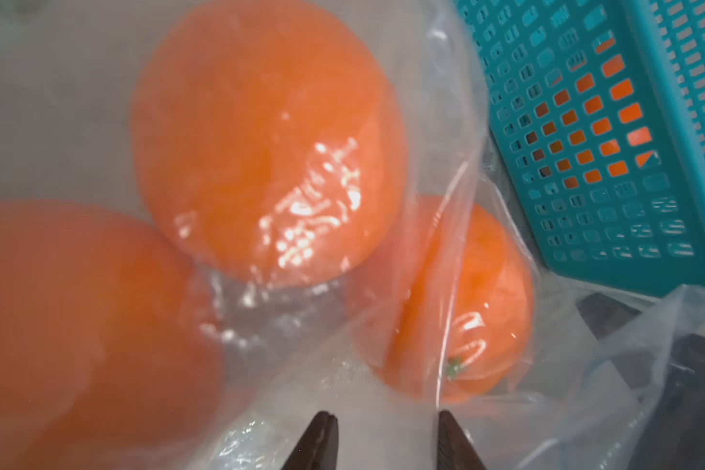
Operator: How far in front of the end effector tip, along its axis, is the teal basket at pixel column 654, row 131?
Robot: Approx. 79mm.
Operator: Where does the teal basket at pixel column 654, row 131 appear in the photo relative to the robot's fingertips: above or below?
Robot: The teal basket at pixel column 654, row 131 appears above the robot's fingertips in the photo.
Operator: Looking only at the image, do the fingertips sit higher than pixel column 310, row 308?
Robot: No.
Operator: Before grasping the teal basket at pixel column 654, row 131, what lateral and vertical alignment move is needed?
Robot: 114mm to the right and 63mm up, then it's aligned.
